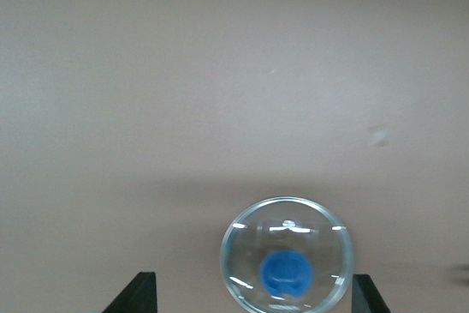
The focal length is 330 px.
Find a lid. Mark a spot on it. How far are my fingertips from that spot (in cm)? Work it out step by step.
Where the fingertips would meet: at (255, 280), depth ≈ 16.4 cm
Lid: at (287, 259), depth ≈ 41.6 cm
Ahead = object depth - fingertip depth = 41.6 - 16.4 = 25.2 cm
Right of the fingertips ≈ 2.4 cm
Down from the fingertips ≈ 6.9 cm
Total distance = sqrt(ahead^2 + right^2 + down^2) = sqrt(25.2^2 + 2.4^2 + 6.9^2) = 26.2 cm
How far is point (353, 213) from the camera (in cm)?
44.3
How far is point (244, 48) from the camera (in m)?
0.426
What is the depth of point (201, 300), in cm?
45.6
